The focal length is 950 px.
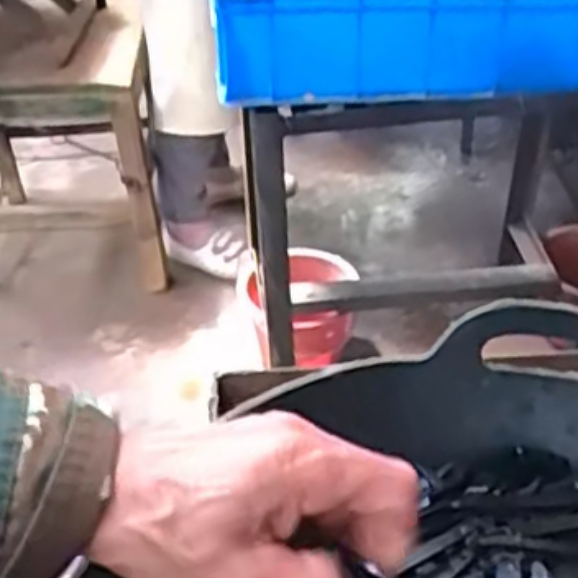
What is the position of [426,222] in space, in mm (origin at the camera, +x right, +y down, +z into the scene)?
(329, -160, 2255)

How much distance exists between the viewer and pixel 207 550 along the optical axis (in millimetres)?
348

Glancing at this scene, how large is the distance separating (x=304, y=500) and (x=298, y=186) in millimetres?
2021

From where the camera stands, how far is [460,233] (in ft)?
6.953

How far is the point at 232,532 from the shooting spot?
34.9 cm

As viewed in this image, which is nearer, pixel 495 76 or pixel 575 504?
pixel 575 504

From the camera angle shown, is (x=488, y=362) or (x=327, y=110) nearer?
(x=488, y=362)

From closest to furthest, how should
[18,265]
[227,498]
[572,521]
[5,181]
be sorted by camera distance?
[227,498], [572,521], [18,265], [5,181]

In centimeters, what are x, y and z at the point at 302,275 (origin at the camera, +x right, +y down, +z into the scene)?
(2.6, -2.6, 173.4)

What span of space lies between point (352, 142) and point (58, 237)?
0.827 meters

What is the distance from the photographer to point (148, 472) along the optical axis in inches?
14.03

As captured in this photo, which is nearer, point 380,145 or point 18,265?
point 18,265

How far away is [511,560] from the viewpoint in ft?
1.631

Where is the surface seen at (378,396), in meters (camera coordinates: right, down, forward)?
(0.054, 0.064, 0.565)

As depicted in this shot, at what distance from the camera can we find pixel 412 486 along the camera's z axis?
372mm

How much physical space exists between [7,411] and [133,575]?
2.98 inches

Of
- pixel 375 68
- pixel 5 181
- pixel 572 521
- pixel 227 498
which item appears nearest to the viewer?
pixel 227 498

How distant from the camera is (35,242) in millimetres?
2127

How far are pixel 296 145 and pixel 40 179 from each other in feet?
2.210

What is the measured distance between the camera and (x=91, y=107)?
181.4 cm

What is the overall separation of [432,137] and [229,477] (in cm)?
226.0

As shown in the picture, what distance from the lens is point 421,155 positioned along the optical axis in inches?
100.34

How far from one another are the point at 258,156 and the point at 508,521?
0.832 m
